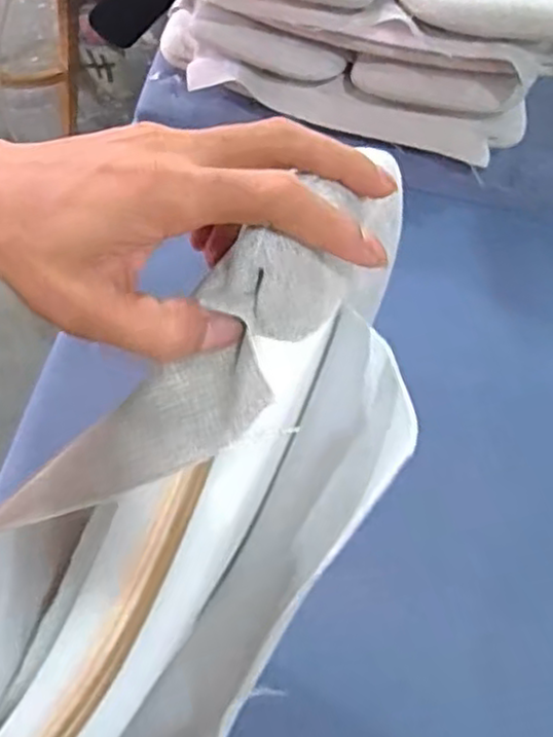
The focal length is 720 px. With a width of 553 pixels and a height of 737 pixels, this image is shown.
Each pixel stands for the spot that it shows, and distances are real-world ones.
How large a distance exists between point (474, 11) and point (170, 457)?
1.989 ft

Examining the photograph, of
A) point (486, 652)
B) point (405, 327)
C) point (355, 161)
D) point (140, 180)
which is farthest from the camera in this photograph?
point (405, 327)

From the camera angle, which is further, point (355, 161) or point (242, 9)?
point (242, 9)

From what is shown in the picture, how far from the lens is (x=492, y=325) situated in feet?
2.75

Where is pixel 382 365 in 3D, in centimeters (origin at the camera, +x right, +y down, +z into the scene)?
(3.8, -0.4, 29.0)

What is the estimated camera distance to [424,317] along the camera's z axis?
0.82m

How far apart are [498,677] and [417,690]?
6.6 cm

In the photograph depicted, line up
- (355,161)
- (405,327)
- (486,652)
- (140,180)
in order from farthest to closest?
(405,327) > (486,652) > (355,161) > (140,180)

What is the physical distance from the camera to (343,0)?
27.89 inches

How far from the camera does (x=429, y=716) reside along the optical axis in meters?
0.66

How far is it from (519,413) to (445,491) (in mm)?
123

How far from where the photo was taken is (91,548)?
33.7cm

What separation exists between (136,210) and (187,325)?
0.04m

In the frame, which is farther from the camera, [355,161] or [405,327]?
[405,327]

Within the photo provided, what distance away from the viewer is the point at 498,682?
681mm

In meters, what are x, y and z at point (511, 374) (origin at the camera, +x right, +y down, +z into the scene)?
(0.234, -0.005, 0.815)

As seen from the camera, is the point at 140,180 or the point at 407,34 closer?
the point at 140,180

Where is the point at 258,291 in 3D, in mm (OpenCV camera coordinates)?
(-7, -29, 268)

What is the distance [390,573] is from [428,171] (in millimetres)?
447

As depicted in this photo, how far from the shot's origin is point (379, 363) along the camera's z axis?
291 millimetres

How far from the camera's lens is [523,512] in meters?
0.75

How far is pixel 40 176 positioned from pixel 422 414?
572mm

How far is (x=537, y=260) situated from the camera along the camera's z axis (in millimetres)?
892
